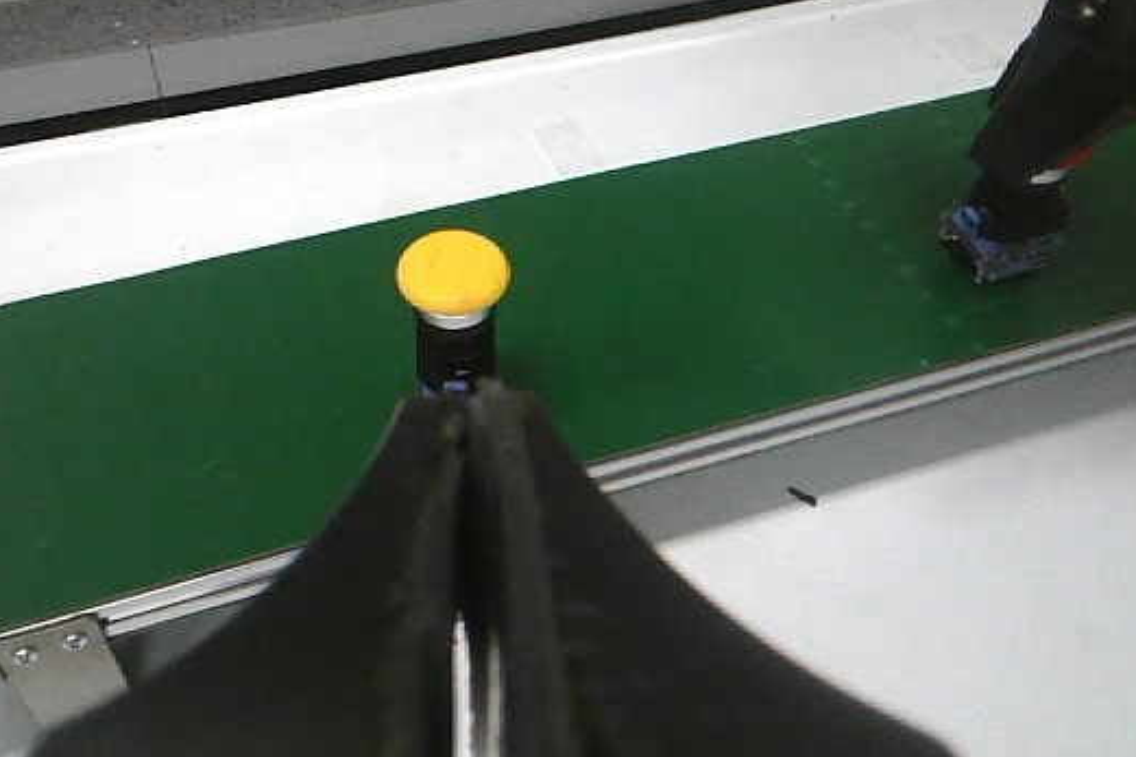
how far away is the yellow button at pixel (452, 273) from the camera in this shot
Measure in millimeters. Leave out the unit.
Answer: 339
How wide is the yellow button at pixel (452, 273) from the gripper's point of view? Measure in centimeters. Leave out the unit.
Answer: 3.5
